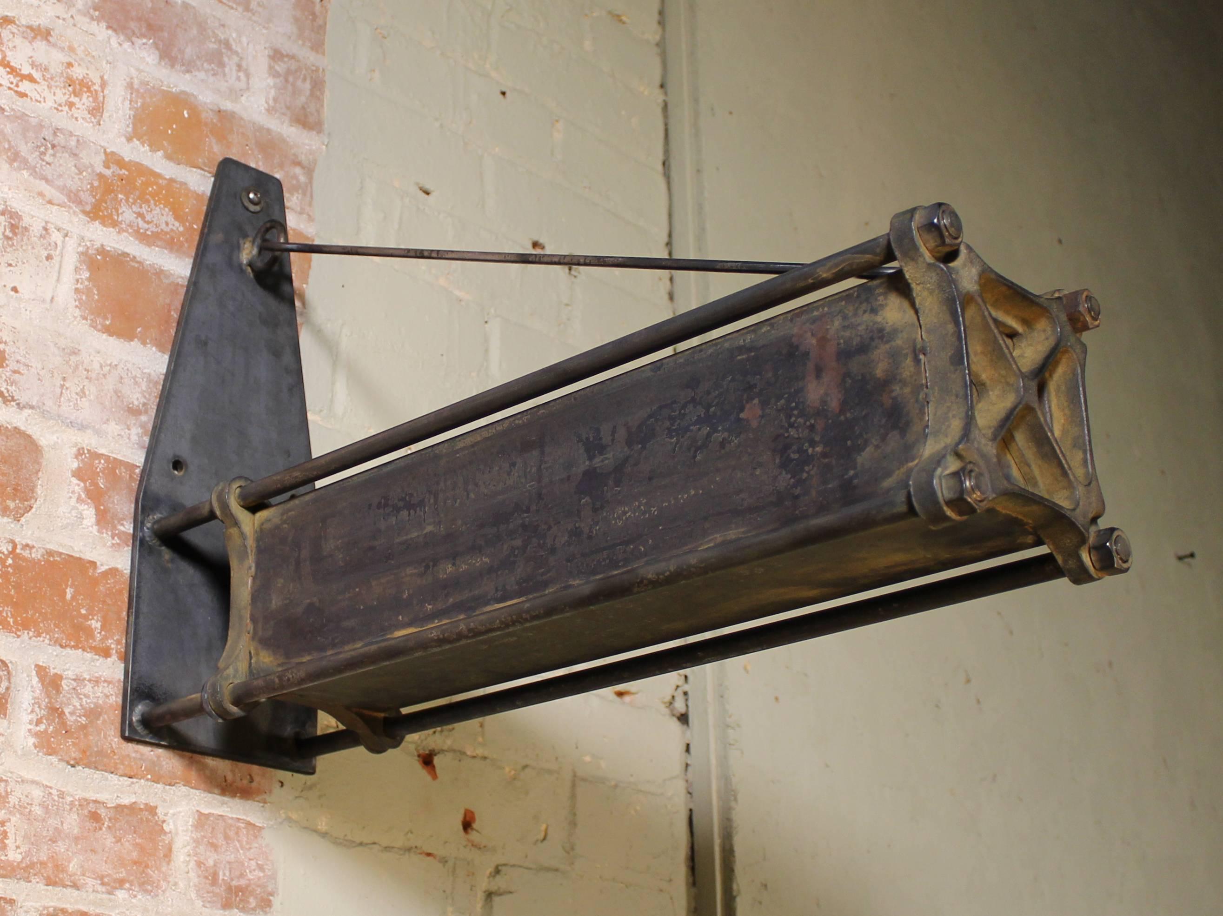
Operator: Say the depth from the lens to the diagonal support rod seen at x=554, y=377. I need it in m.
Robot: 1.20 m from the camera.
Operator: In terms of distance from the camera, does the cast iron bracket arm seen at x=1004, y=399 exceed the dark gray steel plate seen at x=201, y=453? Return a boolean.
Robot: false
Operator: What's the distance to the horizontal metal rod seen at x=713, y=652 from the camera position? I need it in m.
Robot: I'd estimate 1.26 m.
